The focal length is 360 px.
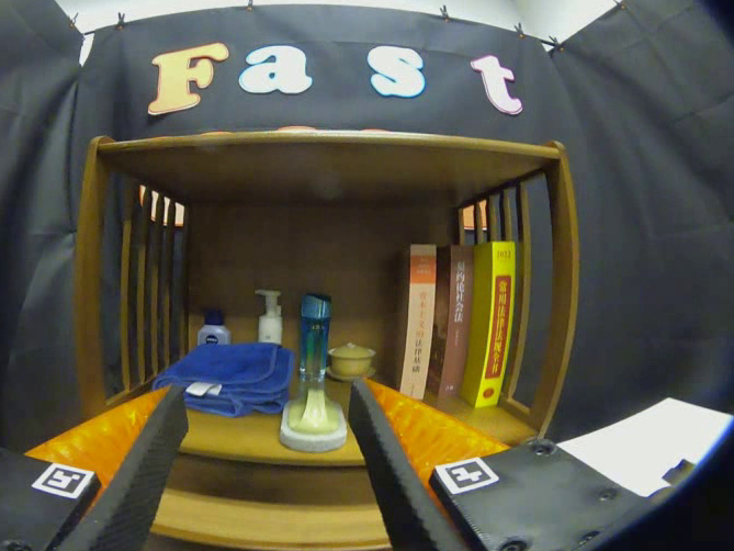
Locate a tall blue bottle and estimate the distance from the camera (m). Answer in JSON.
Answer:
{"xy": [315, 333], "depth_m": 0.657}

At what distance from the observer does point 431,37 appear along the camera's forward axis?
4.009ft

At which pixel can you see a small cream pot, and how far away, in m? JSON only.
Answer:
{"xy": [350, 360], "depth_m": 0.636}

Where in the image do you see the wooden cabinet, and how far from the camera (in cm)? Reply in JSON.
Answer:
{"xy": [94, 278], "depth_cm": 33.1}

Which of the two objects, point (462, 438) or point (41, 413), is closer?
point (462, 438)

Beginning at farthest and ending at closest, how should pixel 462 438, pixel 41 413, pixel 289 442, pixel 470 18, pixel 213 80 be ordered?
1. pixel 470 18
2. pixel 213 80
3. pixel 41 413
4. pixel 289 442
5. pixel 462 438

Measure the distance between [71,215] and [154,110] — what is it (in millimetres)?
524

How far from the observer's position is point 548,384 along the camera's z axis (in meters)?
0.403

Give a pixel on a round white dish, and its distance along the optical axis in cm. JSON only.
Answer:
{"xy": [314, 443], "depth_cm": 36.6}

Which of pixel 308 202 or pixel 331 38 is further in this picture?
pixel 331 38

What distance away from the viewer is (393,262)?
2.437 feet

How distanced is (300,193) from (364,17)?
126.3 centimetres

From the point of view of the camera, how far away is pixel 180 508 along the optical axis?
32.0cm

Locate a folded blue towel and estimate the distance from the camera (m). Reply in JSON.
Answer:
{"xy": [230, 377], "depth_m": 0.475}

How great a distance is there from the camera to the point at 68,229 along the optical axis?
849mm

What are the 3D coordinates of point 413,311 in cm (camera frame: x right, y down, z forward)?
(7.4, 6.4, 56.3)

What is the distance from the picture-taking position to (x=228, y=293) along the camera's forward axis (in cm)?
69.3

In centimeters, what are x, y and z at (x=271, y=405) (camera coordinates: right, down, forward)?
(-12.5, 21.7, 47.3)

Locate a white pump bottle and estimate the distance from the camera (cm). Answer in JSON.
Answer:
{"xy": [271, 317], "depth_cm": 66.7}

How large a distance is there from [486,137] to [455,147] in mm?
925

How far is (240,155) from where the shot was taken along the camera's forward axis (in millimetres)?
404

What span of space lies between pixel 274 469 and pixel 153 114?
1.263 meters

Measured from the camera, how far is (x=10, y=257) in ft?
2.046
